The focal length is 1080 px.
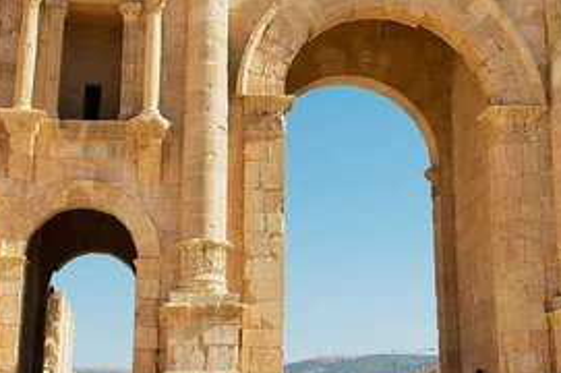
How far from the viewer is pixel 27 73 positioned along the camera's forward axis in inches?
617

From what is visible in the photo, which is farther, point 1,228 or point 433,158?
point 433,158

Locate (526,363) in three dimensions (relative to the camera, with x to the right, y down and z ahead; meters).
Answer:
(3.61, 2.59, 15.81)

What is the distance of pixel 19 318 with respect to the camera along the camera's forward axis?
15156 millimetres

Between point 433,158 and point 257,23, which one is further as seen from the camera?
point 433,158

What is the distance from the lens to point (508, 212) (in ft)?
53.4

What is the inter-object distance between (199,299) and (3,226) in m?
3.02

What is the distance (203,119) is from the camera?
1551 centimetres

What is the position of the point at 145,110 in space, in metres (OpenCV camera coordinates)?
(-1.94, -1.09, 15.61)

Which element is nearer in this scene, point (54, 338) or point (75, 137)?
point (75, 137)

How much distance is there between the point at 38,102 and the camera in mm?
15911

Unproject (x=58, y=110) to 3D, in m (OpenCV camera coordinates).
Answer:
(-3.42, -1.18, 16.80)

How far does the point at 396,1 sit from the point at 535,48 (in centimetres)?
235

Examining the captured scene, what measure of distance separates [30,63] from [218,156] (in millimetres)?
3068

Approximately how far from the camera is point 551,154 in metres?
16.5

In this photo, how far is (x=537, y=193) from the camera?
53.8ft

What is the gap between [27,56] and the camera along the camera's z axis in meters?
15.7

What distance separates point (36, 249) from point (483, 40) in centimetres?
847

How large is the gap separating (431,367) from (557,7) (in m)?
26.6

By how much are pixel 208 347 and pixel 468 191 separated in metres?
6.14

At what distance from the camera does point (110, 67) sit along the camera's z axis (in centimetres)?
1714
